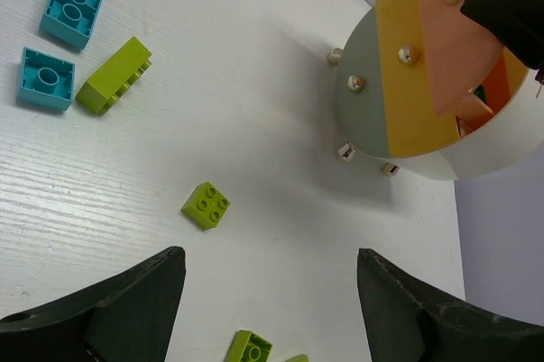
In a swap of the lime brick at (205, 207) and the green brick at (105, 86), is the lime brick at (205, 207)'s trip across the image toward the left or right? left
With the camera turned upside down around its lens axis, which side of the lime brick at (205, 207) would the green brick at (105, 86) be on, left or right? right
